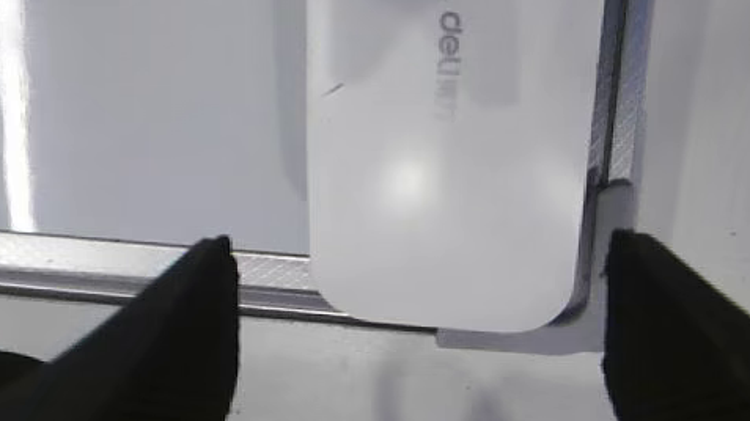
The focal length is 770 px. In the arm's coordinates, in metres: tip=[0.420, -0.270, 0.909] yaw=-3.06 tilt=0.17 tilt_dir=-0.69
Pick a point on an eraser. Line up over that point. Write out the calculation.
Eraser: at (453, 71)
Where the gripper would land: (439, 172)
Gap right in the picture ~ 0.003 m
Gap up in the picture ~ 0.023 m
Picture right, in the arm's axes = (cos(yaw), sin(yaw)) = (cos(-3.06), sin(-3.06)) = (-0.997, -0.082)
Picture up, in the arm's axes = (-sin(yaw), cos(yaw)) = (0.082, -0.997)
Move = gap right * picture right + gap up * picture up = 0.003 * (-0.997, -0.082) + 0.023 * (0.082, -0.997) = (-0.001, -0.023) m
Goal = tip + move = (0.420, -0.270) + (-0.001, -0.023) = (0.419, -0.293) m
Length of the move = sqrt((-0.001)**2 + (-0.023)**2) = 0.023 m
Lined up before moving (within 0.02 m)? 0.023 >= 0.02, so no
